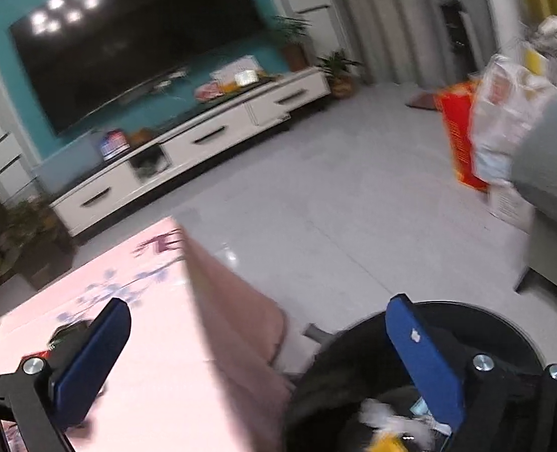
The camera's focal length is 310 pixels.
How far into the scene is the tablecloth at (164, 387), counting from the camera? I need it in feet. Tell me briefly.

Close to 0.9 ft.

Say whether pixel (461, 73) is located less than 7 ft from the camera that shot this.

yes

For the log: distance between the bin at (365, 346) and the tablecloth at (164, 387)? I need it in feet. Tell me briefly.

Approximately 0.7 ft.

Please compute the straight-line distance between pixel (287, 98) and pixel (56, 229). I need it in feet. Tell me briefly.

Around 5.8 ft.

Now determine: the bin at (365, 346) or pixel (17, 57), which is farther from the camera? Tell me briefly.

Pixel (17, 57), it's more distant.

Find the depth of pixel (287, 98). I need it in feet. Tell me briefly.

I'd say 6.3 ft.

Check: pixel (447, 109) nearer than 6.8 ft to camera?

yes

In the actual world, pixel (17, 57) is how far from pixel (461, 73)? I need it in feet. Tell me briefly.

Close to 9.1 ft.

